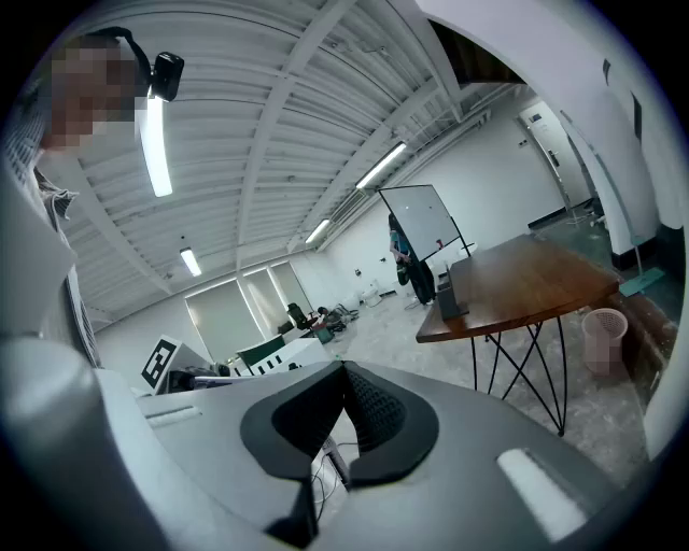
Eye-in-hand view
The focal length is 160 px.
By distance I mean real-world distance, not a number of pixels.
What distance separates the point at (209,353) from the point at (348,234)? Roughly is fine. 516 centimeters
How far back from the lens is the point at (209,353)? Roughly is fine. 322 centimeters
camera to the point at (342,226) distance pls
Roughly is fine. 458 centimeters
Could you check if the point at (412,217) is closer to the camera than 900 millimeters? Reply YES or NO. NO
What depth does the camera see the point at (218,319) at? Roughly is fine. 360 centimeters
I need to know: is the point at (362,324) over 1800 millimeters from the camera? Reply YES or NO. YES
